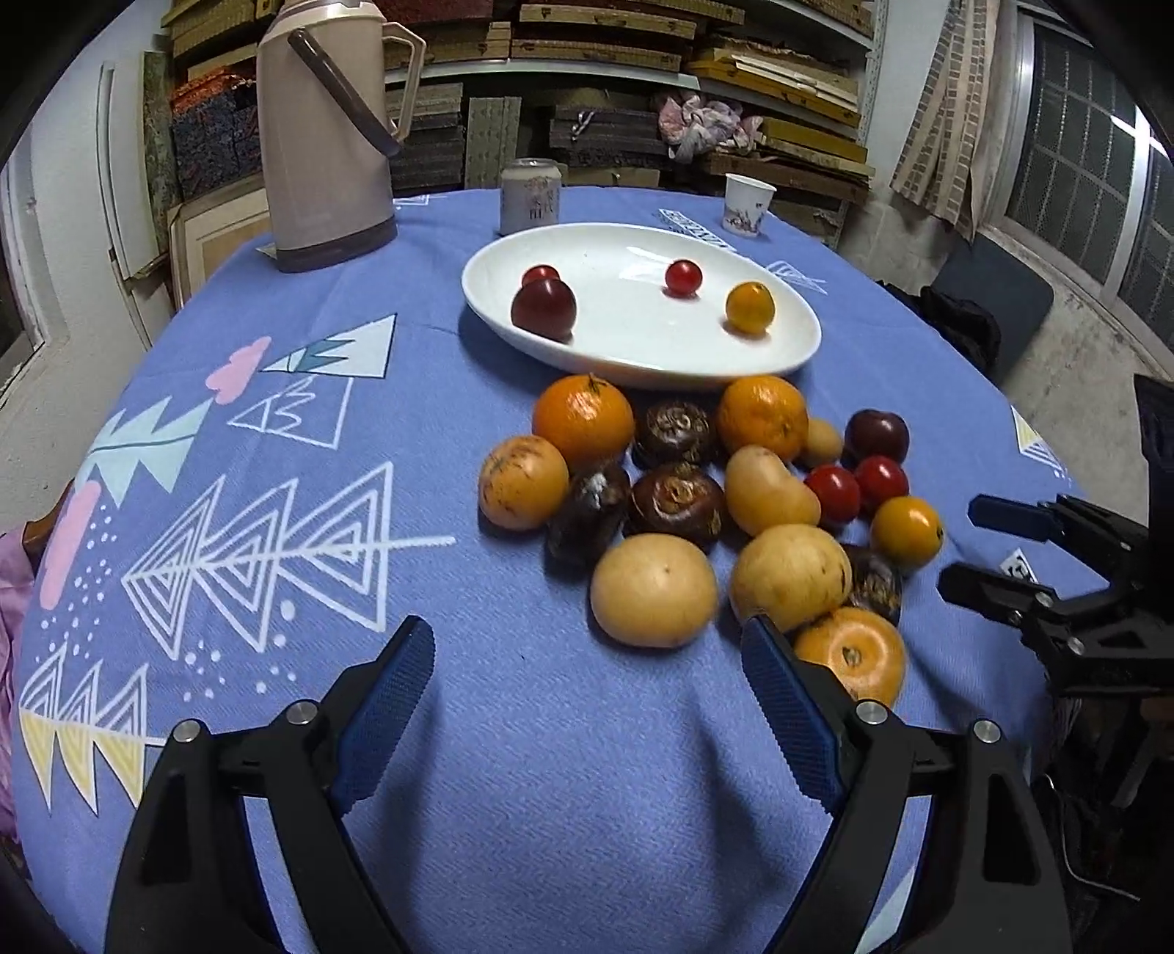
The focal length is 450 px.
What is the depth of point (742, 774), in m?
0.125
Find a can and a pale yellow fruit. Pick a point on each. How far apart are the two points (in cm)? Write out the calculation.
Can: pixel (530, 195), depth ≈ 38.2 cm
Pale yellow fruit: pixel (654, 591), depth ≈ 14.1 cm
Offset across the image ≈ 34.8 cm
Depth offset = 38.2 - 14.1 = 24.1 cm
Straight-line distance = sqrt(offset across the image^2 + depth offset^2) = sqrt(34.8^2 + 24.1^2) = 42.3 cm
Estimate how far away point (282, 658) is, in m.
0.135
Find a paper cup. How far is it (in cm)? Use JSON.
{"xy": [749, 204], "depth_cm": 48.9}
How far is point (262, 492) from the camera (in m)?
0.185
